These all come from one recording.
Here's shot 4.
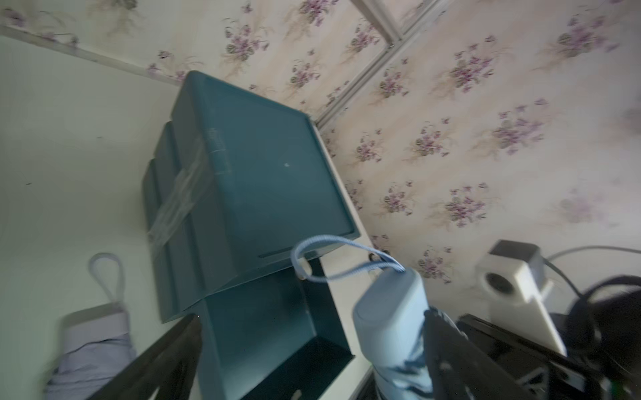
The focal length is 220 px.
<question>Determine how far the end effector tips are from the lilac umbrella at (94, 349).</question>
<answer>~28.7cm</answer>
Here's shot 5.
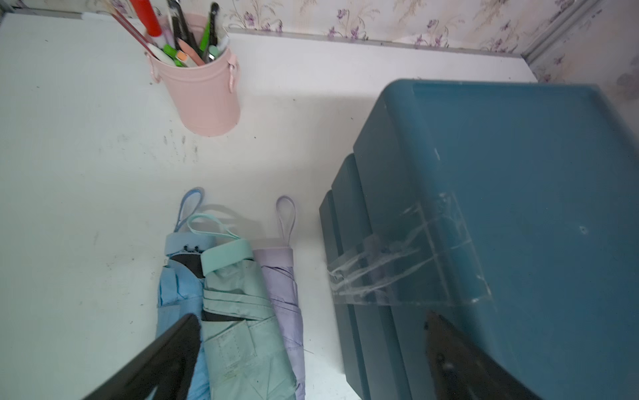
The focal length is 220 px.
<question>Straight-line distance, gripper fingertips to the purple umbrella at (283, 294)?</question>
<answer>~18.1cm</answer>
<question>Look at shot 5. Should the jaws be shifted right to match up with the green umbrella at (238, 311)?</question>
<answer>No</answer>
